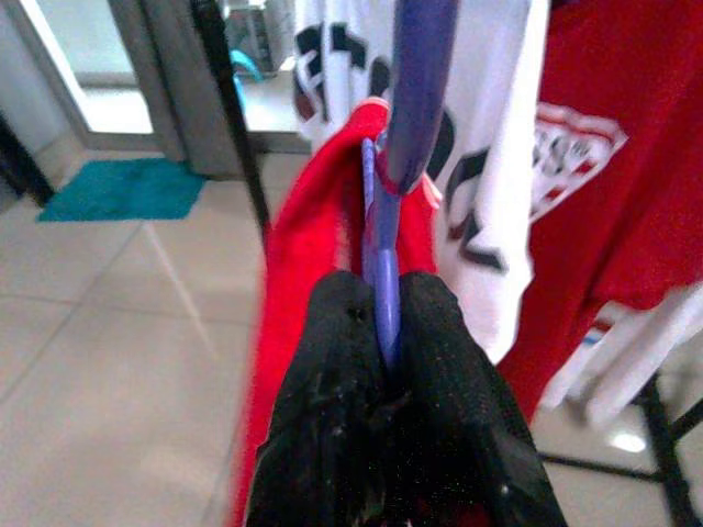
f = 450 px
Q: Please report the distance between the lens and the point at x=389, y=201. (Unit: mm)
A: 78 millimeters.
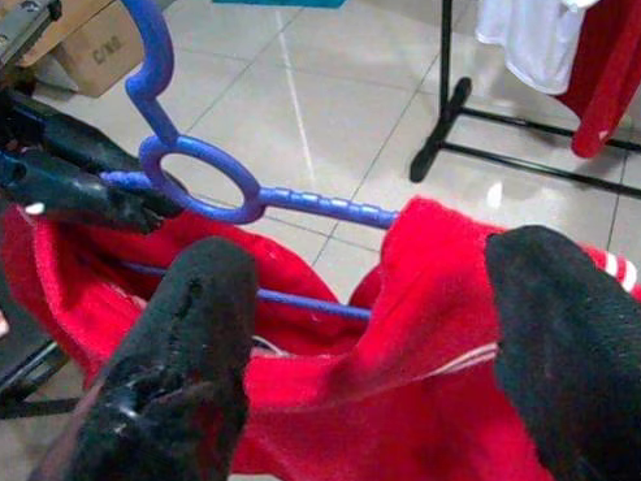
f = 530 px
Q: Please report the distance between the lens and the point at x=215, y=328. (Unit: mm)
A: 74 millimeters.
